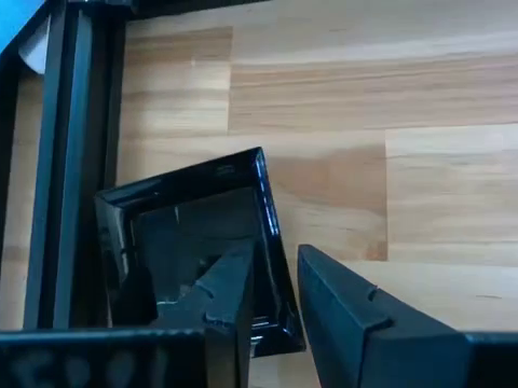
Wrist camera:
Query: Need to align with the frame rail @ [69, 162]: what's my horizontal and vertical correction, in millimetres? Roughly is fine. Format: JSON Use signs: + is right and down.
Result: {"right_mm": -72, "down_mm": -25}
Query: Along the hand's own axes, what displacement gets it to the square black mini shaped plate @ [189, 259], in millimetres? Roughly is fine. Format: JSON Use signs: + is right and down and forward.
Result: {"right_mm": -30, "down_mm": 6, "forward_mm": 10}
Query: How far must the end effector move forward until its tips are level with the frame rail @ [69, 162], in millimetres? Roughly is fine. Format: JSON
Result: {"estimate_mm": 23}
